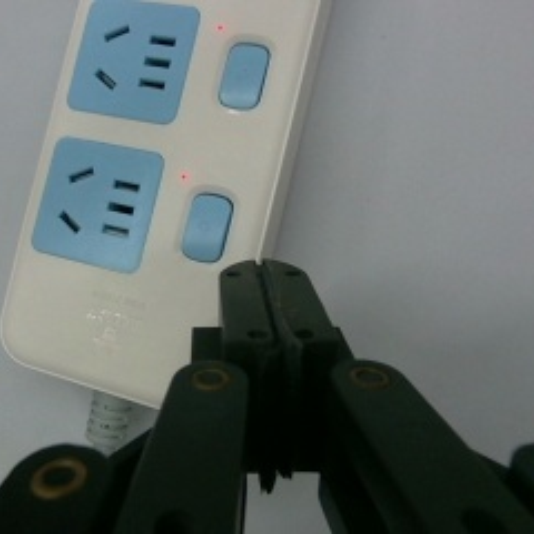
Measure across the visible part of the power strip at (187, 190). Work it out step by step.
True span: about 7.1 cm
Edges: (40, 153), (278, 213)
Apparent span = sqrt((278 - 40)^2 + (213 - 153)^2) = 245 px
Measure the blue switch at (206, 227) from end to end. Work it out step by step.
True span: about 1.8 cm
Edges: (199, 261), (215, 194)
Apparent span = sqrt((215 - 199)^2 + (261 - 194)^2) = 69 px
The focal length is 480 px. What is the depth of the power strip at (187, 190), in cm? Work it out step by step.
Distance = focal length * true span / apparent span = 480 * 7.1 / 245 = 13.9 cm
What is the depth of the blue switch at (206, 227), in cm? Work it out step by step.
Distance = focal length * true span / apparent span = 480 * 1.8 / 69 = 12.5 cm
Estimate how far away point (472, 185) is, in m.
0.142
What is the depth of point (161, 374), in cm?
12.8
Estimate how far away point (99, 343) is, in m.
0.132
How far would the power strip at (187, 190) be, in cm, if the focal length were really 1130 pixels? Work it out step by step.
Distance = focal length * true span / apparent span = 1130 * 7.1 / 245 = 32.7 cm
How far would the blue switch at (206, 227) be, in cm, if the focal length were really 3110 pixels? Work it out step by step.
Distance = focal length * true span / apparent span = 3110 * 1.8 / 69 = 81.1 cm
